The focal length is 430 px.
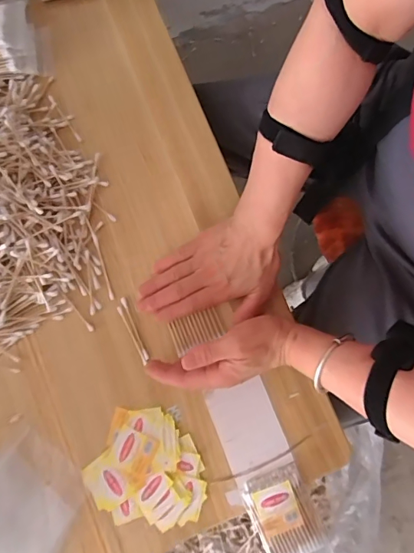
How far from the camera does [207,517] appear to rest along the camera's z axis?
18.36 inches

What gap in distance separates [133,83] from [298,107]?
24.8 cm

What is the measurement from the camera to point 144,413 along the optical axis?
1.569 ft

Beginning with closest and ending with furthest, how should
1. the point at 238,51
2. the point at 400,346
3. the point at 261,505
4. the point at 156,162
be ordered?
the point at 400,346 → the point at 261,505 → the point at 156,162 → the point at 238,51

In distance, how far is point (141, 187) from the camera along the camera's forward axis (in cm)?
50.0

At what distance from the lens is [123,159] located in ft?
1.634

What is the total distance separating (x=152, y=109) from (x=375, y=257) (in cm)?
31.1

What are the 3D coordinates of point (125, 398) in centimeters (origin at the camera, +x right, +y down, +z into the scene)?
(-8.2, 12.1, 48.2)

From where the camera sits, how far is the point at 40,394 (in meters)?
0.502

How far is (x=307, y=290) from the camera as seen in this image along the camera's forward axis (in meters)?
0.807

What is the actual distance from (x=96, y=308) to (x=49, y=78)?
272 millimetres

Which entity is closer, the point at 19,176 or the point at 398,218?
the point at 398,218

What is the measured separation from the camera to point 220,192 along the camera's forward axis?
0.496m

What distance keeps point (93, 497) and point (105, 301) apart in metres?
0.189

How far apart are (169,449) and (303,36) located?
40.8cm

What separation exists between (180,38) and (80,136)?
540mm

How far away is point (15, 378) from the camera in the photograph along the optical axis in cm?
49.9

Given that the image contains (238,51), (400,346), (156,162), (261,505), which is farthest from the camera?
(238,51)

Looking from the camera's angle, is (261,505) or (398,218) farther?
(261,505)

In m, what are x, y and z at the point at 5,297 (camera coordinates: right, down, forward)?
(-0.207, 0.017, 0.482)

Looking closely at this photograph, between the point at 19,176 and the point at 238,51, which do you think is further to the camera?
the point at 238,51

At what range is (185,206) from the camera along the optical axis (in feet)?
1.624

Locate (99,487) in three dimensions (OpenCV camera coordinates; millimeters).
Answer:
(-103, 203, 478)
